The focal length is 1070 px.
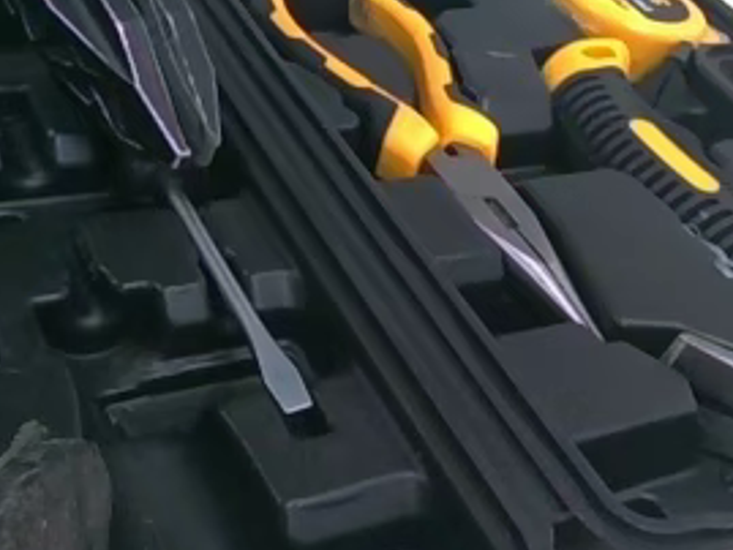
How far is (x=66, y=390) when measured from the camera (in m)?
0.197

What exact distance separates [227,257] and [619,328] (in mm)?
88

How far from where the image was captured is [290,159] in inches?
10.15

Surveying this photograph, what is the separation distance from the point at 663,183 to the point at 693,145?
0.021 meters

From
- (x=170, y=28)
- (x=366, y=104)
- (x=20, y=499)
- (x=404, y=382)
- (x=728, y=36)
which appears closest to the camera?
(x=20, y=499)

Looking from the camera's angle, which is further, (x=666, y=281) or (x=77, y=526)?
(x=666, y=281)

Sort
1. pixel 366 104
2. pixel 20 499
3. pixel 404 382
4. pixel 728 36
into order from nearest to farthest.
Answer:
pixel 20 499
pixel 404 382
pixel 366 104
pixel 728 36

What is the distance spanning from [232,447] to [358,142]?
107mm

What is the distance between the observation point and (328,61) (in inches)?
11.63

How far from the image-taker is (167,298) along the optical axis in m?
0.223

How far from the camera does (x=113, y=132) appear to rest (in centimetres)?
25.5

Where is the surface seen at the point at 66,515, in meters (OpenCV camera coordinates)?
(-0.025, 0.021, 0.091)

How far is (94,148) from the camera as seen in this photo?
0.261m

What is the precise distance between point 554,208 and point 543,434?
0.080 meters

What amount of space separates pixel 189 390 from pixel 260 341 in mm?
17

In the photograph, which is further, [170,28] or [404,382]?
[170,28]

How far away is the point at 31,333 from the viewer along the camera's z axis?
0.208 metres

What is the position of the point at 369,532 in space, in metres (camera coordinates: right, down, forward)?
(0.000, 0.047, 0.192)

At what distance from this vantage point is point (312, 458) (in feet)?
0.642

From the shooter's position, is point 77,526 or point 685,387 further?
point 685,387

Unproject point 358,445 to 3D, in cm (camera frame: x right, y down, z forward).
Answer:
(-0.2, 3.2, 20.0)

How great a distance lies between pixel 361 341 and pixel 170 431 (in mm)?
41

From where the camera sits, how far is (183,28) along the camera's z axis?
9.73 inches
